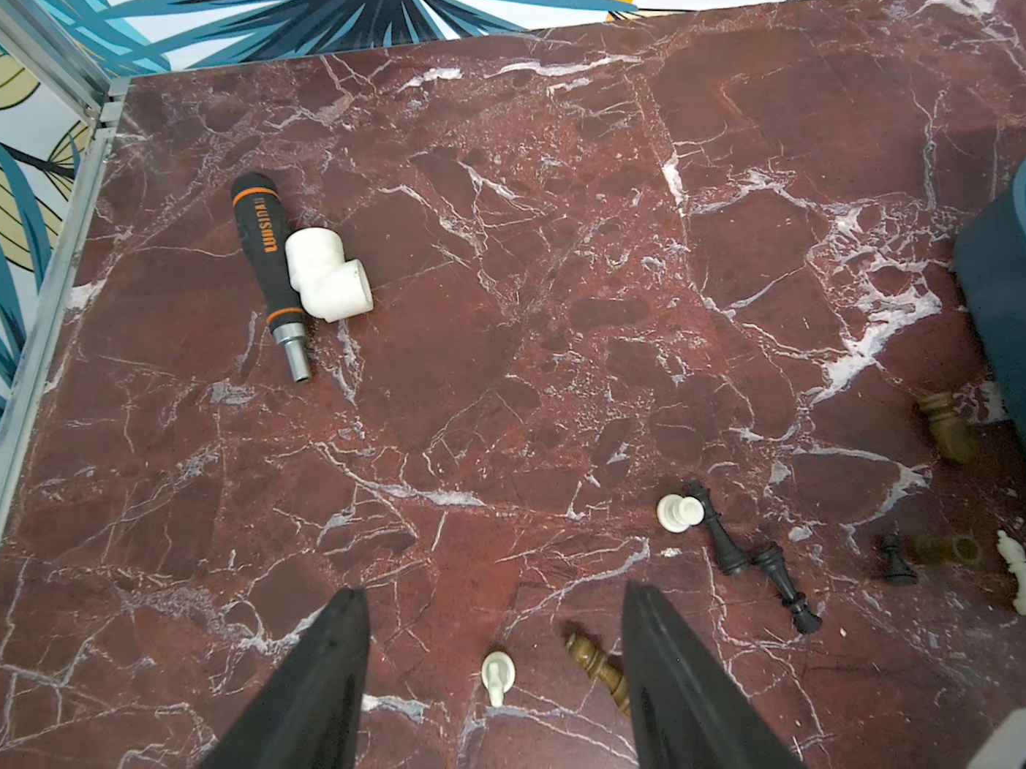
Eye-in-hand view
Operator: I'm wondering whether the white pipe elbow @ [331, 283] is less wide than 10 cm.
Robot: yes
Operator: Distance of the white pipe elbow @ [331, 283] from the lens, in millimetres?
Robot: around 323 mm
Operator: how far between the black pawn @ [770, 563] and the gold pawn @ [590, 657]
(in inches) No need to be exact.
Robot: around 4 in
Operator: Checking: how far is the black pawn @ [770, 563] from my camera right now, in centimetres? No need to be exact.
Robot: around 26 cm
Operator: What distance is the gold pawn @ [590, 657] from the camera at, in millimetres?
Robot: around 258 mm
